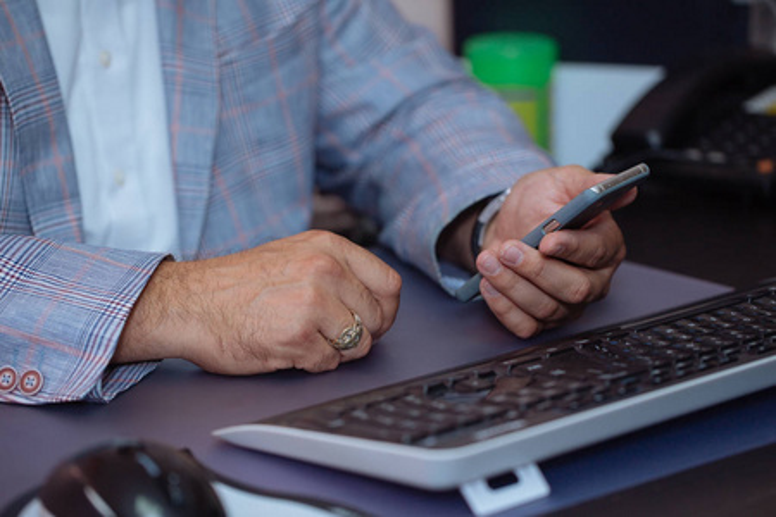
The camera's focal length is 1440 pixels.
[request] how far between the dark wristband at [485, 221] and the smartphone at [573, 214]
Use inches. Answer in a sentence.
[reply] That's roughly 6.9 inches.
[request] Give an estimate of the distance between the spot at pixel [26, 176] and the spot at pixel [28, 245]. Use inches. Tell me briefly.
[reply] Around 5.9 inches, point to point.
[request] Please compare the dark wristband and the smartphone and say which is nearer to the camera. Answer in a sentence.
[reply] The smartphone is nearer.
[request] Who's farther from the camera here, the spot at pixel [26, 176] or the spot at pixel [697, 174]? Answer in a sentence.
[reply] I'd go with the spot at pixel [697, 174].
